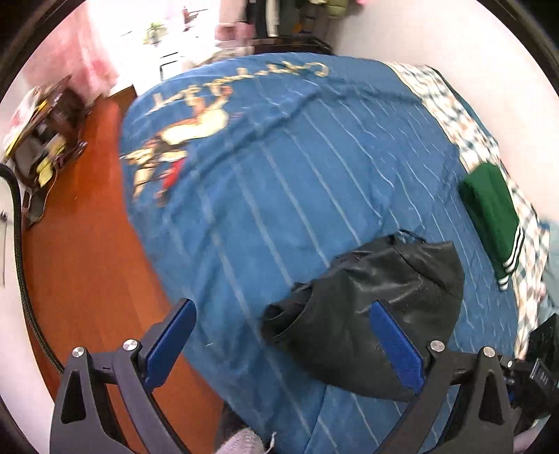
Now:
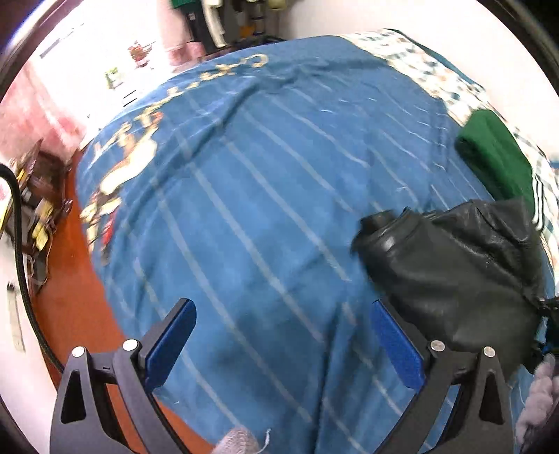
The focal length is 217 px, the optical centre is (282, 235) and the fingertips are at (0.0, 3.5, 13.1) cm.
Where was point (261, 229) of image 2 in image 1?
[314, 212]
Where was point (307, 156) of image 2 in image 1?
[351, 165]
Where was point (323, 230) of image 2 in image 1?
[358, 227]
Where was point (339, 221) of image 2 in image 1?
[368, 221]
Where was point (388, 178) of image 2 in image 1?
[404, 198]
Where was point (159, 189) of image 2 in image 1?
[233, 155]
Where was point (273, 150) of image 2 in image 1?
[326, 152]
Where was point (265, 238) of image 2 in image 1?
[317, 219]
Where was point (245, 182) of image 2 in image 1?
[304, 171]
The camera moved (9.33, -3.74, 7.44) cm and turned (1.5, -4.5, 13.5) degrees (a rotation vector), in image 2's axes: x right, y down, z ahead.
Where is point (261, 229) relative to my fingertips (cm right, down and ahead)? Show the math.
In image 1: (314, 212)
Lens distortion: small
Corrected for the turn = (314, 212) rotated by (-1.5, 4.5, -13.5) degrees = (326, 208)
Parallax in x = 326 - 261 = 65 px
Pixels from centre = 326 - 282 = 44 px
Depth = (focal length · move right - pixels from centre · move ahead) / parallax = (217 · 9.33 - 44 · 7.44) / 65 = (2024.61 - 327.36) / 65 = 1697.25 / 65 = 26.1 cm
Right of the camera = (x - centre x) · depth / focal length = (261 - 282) · 26.1 / 217 = -2.5 cm
Down from the camera = (y - centre y) · depth / focal length = (229 - 235) · 26.1 / 217 = -0.7 cm
From the fingertips = (right, down, depth) - fingertips = (-2.5, -0.7, 26.1) - (0.0, 3.5, 13.1) = (-2.5, -4.2, 13.0) cm
Between the fingers? no
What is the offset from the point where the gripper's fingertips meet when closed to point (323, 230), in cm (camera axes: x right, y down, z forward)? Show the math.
In image 1: (358, 227)
Lens distortion: small
Corrected for the turn = (358, 227) rotated by (-1.5, 4.5, -13.5) degrees = (374, 212)
Parallax in x = 374 - 323 = 51 px
Pixels from centre = 374 - 282 = 92 px
Depth = (focal length · move right - pixels from centre · move ahead) / parallax = (217 · 9.33 - 92 · 7.44) / 51 = (2024.61 - 684.48) / 51 = 1340.13 / 51 = 26.3 cm
Right of the camera = (x - centre x) · depth / focal length = (323 - 282) · 26.3 / 217 = 5.0 cm
Down from the camera = (y - centre y) · depth / focal length = (230 - 235) · 26.3 / 217 = -0.6 cm
From the fingertips = (right, down, depth) - fingertips = (5.0, -0.6, 26.3) - (0.0, 3.5, 13.1) = (5.0, -4.1, 13.2) cm
Between the fingers? no
